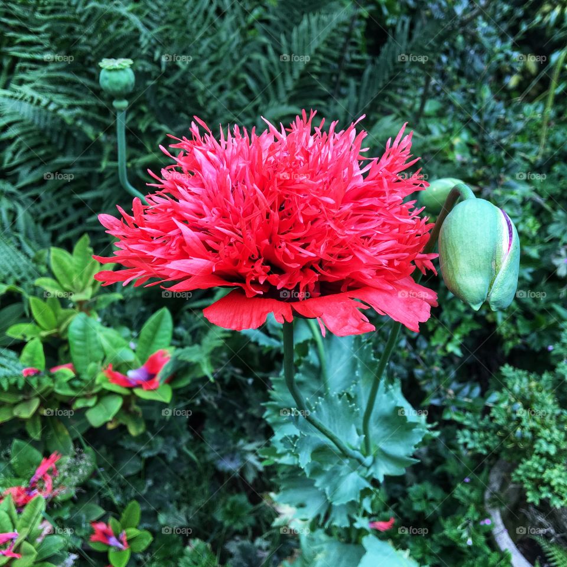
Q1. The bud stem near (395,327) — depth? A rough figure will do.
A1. 239 mm.

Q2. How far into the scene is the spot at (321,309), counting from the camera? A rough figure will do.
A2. 200 mm.

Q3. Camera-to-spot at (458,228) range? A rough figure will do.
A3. 205 mm.

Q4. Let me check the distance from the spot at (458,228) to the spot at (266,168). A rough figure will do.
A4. 56 mm.

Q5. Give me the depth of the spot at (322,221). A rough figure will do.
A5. 212 mm.

